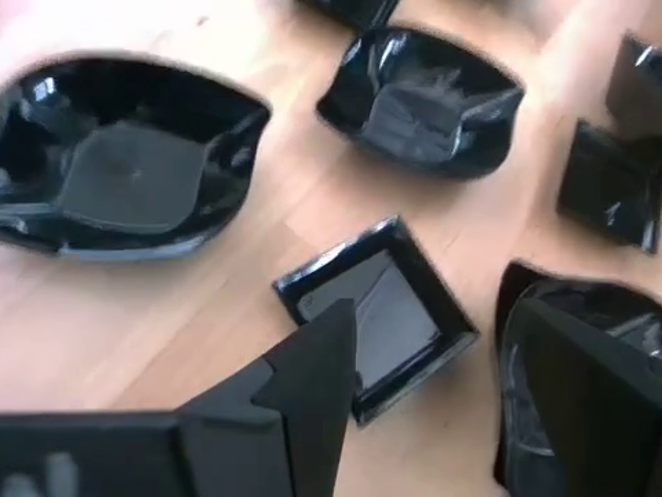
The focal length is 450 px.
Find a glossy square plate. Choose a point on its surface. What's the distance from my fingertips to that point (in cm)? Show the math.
Where the fingertips would meet: pixel (432, 326), depth ≈ 10.9 cm
Glossy square plate: pixel (375, 271), depth ≈ 19.5 cm
Forward = object depth - fingertip depth = 19.5 - 10.9 = 8.6 cm
Right of the fingertips ≈ -1.6 cm
Down from the fingertips ≈ -0.9 cm
Straight-line distance = sqrt(forward^2 + right^2 + down^2) = sqrt(8.6^2 + (-1.6)^2 + (-0.9)^2) = 8.8 cm
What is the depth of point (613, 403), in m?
0.068
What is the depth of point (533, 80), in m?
0.274
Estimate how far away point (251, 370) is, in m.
0.069
